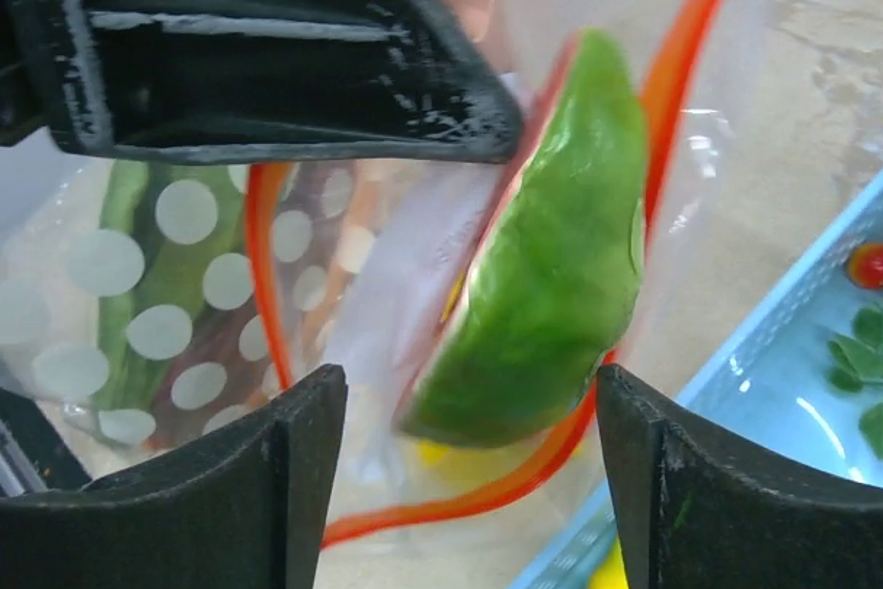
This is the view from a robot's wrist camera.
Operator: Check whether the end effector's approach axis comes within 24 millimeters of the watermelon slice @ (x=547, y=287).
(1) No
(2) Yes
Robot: 1
